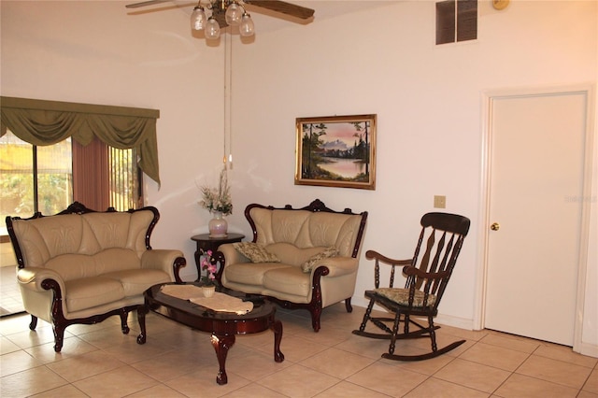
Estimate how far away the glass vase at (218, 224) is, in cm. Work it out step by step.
Opposite edges: (218, 211), (218, 238)
Actual size ≈ 32.3 cm
Size in pixels = 238 − 211 = 27 px
Focal length ≈ 500 px
Depth = focal length × actual size / size in pixels = 500 × 32.3 / 27 = 598.1 cm
